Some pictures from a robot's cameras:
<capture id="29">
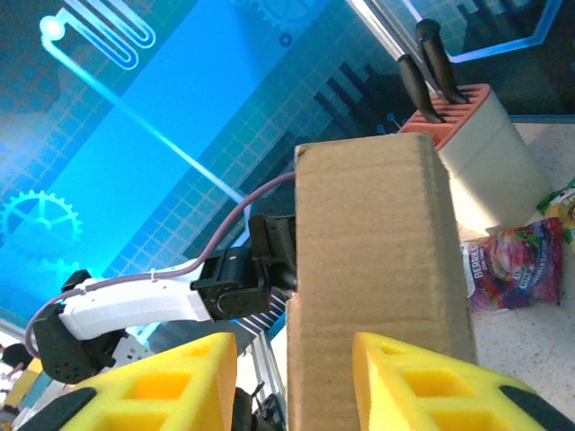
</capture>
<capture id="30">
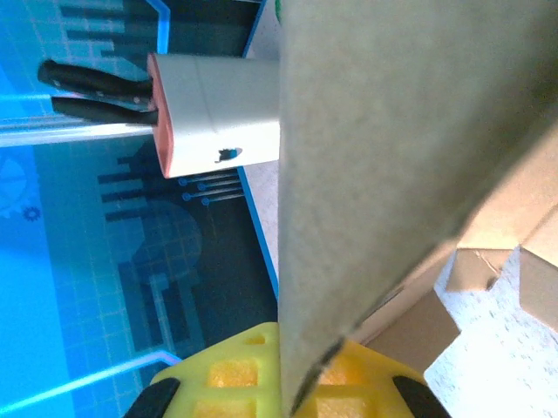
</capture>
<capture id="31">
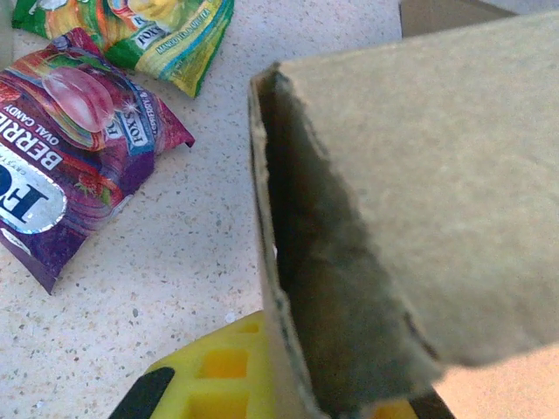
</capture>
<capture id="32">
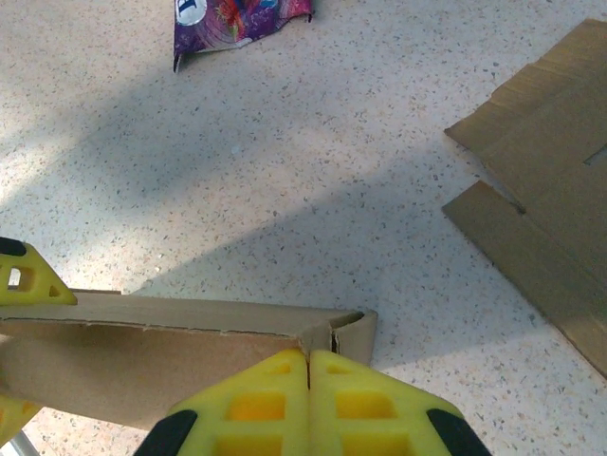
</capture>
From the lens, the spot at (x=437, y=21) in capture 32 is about 31 cm away.
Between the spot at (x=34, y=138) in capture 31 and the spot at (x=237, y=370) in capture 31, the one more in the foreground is the spot at (x=237, y=370) in capture 31.
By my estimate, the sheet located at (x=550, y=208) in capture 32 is 24 cm from the camera.
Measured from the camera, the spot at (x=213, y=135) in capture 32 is 33 cm away.
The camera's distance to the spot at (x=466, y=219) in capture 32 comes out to 25 cm.
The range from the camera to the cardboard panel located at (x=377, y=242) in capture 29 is 11 cm.
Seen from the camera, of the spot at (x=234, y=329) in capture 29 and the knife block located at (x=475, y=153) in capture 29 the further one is the spot at (x=234, y=329) in capture 29.
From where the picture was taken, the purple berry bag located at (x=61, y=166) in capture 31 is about 21 cm away.
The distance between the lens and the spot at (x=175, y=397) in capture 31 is 6 cm.
